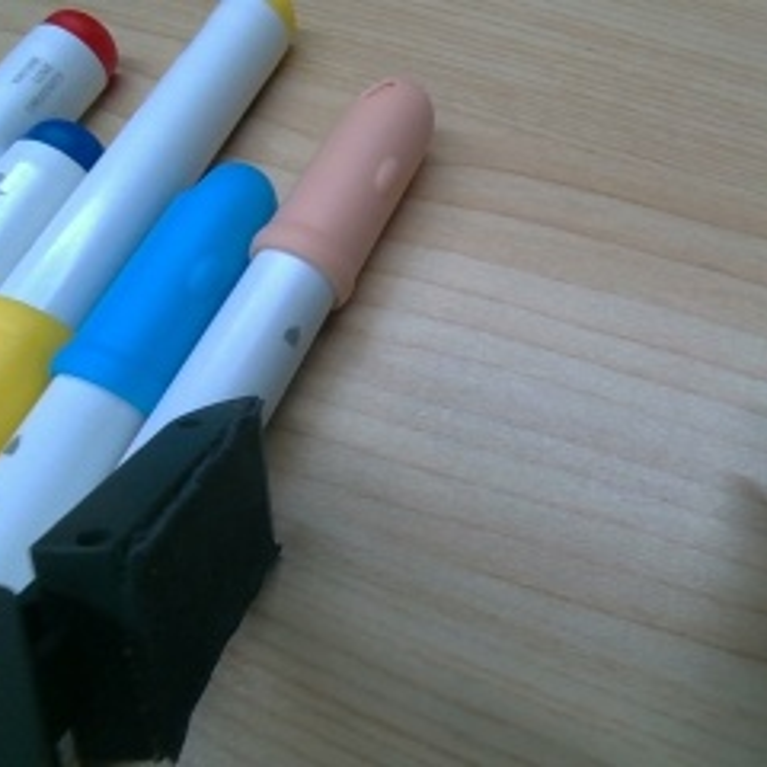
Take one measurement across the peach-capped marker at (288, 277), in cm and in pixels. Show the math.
Real span ≈ 1.5 cm
Endpoints: (253, 256), (335, 306)
Span in pixels = √((335 − 253)² + (306 − 256)²) = 96 px
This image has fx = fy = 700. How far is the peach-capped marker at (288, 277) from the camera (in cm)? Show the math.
Depth = focal length × real span ÷ span in pixels = 700 × 1.5 ÷ 96 = 10.9 cm
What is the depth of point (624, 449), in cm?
11.0
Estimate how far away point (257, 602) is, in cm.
9.8
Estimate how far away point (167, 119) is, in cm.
12.3
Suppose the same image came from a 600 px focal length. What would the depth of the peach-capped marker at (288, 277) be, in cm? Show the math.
Depth = focal length × real span ÷ span in pixels = 600 × 1.5 ÷ 96 = 9.4 cm
